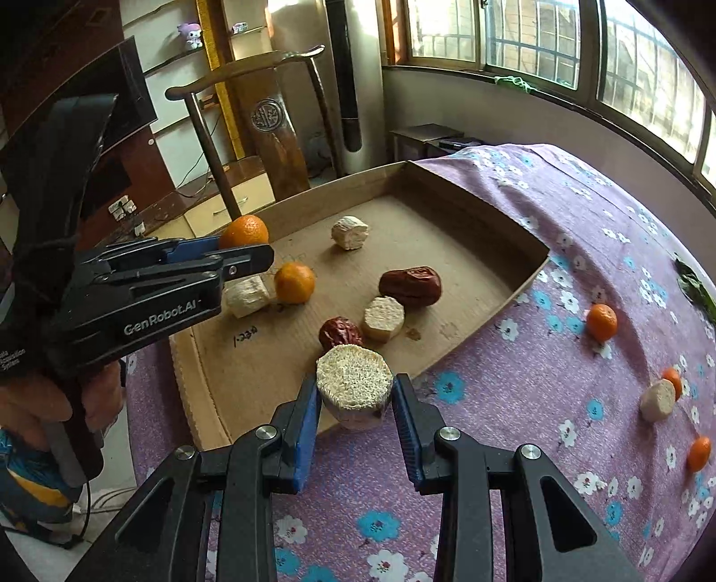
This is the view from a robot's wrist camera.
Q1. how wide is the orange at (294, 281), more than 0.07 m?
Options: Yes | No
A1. No

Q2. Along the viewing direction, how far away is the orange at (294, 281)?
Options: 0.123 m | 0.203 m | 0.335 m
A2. 0.203 m

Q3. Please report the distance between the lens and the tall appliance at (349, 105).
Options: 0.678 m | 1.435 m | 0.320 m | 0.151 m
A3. 1.435 m

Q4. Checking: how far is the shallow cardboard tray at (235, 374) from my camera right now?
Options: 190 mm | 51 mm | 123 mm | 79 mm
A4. 190 mm

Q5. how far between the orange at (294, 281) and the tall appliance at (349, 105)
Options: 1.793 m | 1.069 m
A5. 1.793 m

